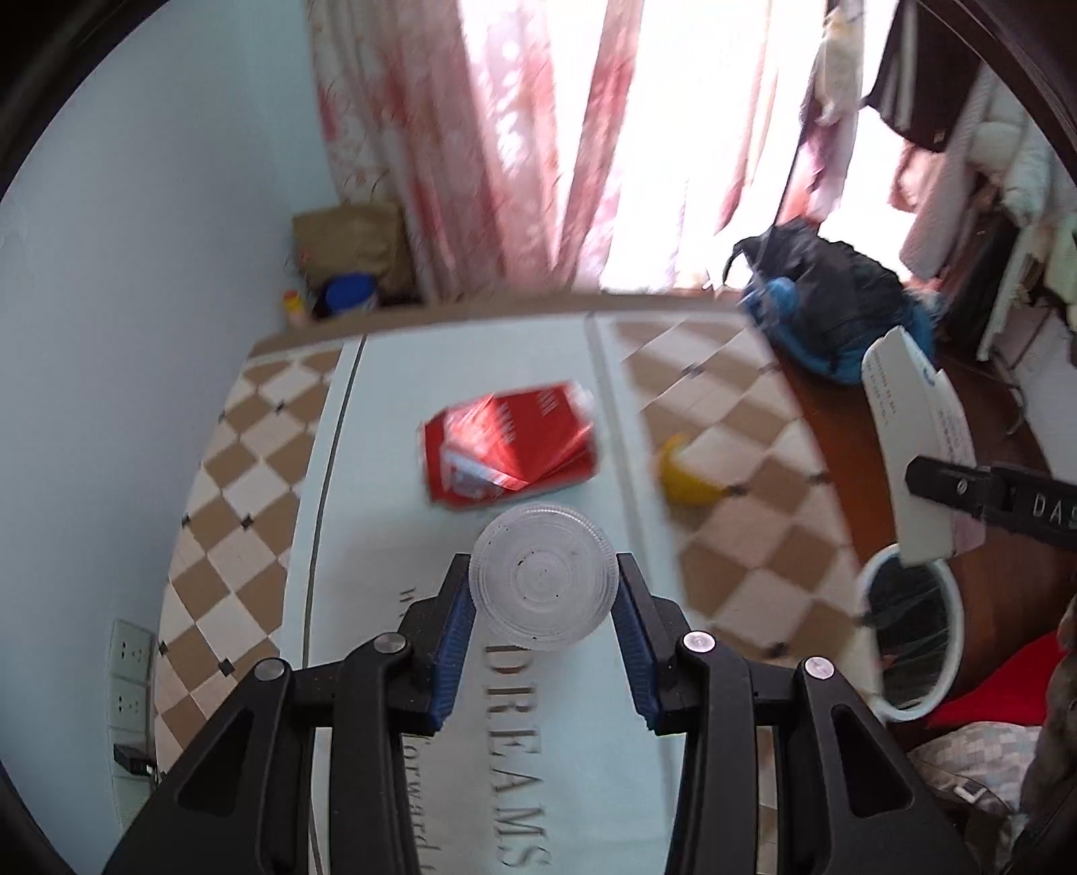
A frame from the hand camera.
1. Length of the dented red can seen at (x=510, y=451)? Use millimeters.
Maybe 101 mm.
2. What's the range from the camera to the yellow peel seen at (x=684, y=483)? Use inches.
It's roughly 10.1 in from the lens.
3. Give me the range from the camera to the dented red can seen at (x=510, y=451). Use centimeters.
24.1 cm from the camera.
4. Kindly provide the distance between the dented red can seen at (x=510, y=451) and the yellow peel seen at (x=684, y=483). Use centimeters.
I get 11.4 cm.
